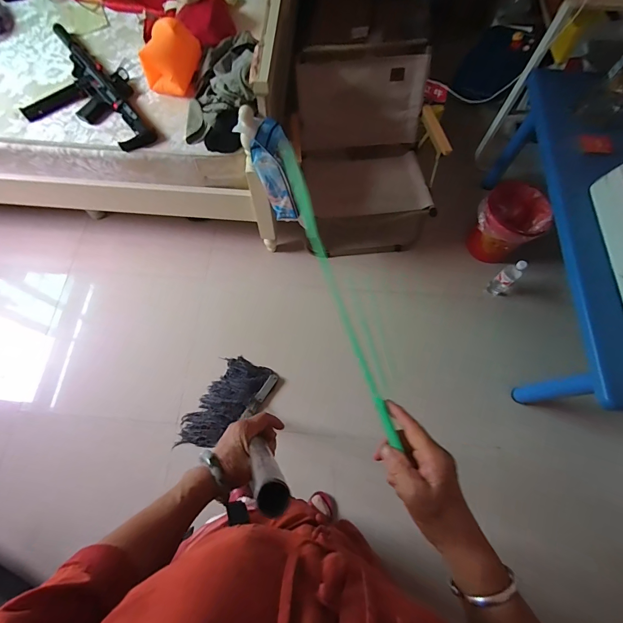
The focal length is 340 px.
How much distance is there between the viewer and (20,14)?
4.093 feet

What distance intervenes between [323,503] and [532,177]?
4.852 ft

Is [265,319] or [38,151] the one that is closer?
[38,151]

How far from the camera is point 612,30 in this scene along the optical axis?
129.2cm

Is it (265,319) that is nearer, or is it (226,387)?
(226,387)

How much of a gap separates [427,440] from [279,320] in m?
1.379

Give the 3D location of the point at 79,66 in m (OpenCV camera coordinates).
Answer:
(-0.780, -0.824, 1.146)

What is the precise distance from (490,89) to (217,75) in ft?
4.342

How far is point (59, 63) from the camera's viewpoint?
1182mm

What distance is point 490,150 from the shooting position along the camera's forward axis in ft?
5.123

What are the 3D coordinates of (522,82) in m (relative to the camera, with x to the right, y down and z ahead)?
(0.751, -0.813, 1.210)

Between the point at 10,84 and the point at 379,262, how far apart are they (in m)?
1.644

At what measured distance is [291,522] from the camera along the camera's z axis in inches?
16.12

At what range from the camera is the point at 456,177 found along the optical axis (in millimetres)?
1624

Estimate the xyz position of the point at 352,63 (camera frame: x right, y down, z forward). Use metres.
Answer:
(0.138, -0.842, 1.154)

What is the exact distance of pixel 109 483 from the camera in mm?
1325

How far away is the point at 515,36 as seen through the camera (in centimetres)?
152.0

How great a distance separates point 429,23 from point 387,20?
190mm

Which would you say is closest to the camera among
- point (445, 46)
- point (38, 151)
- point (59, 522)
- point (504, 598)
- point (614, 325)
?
point (504, 598)

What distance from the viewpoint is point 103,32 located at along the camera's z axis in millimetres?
1227

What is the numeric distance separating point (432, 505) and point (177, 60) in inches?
52.30

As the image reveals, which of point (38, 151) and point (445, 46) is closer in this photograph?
point (38, 151)

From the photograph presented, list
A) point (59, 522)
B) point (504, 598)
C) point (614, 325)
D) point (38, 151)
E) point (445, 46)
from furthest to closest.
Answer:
point (445, 46) → point (59, 522) → point (38, 151) → point (614, 325) → point (504, 598)
